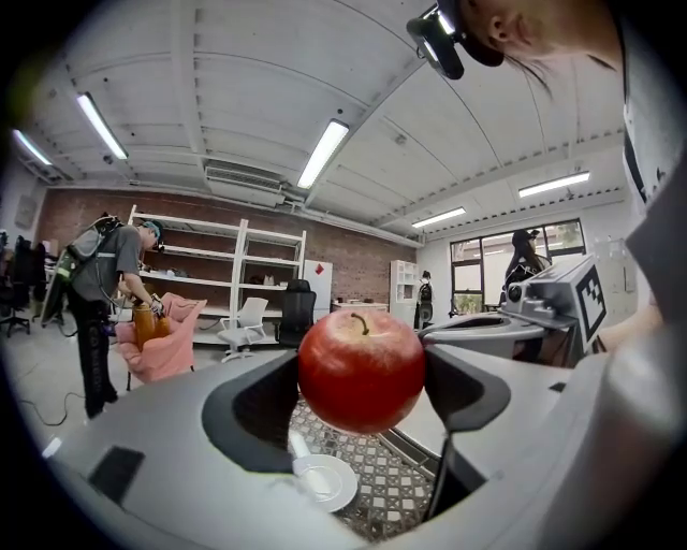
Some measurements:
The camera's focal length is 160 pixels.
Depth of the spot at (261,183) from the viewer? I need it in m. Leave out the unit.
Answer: 1.925
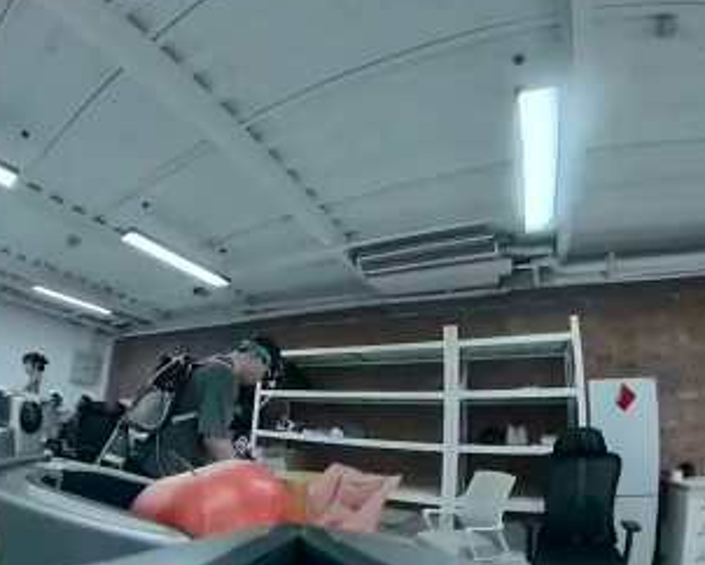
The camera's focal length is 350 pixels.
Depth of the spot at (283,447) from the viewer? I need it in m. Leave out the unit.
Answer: 2.959
